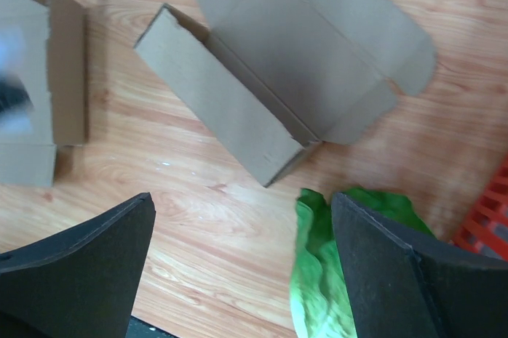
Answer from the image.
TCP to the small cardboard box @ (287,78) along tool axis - 21 cm.
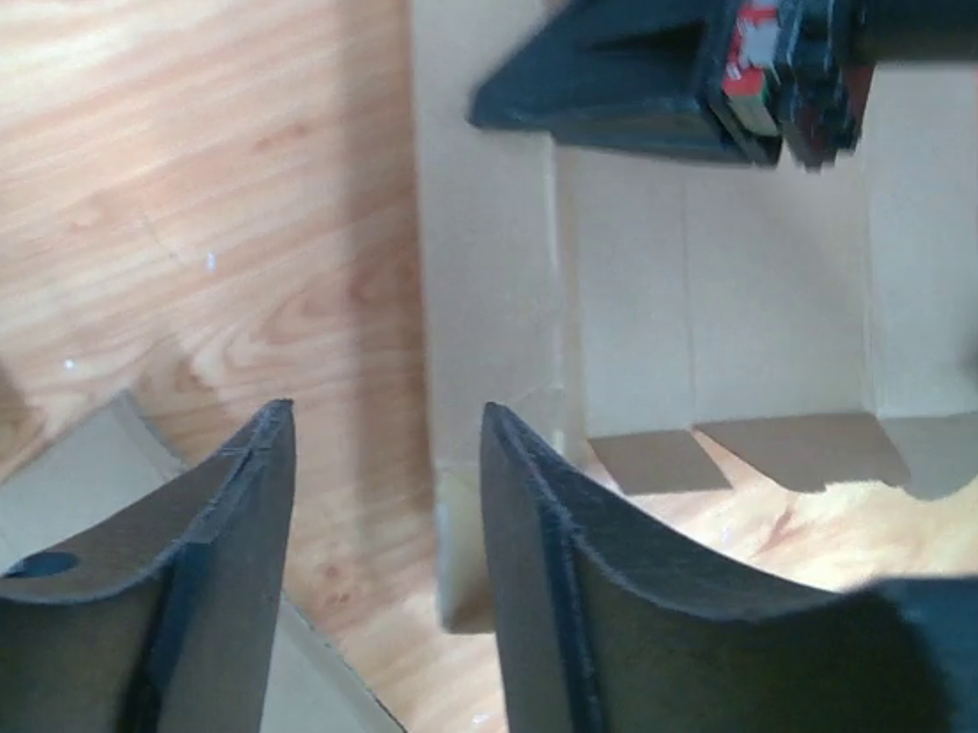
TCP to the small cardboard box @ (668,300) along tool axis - 13 cm.
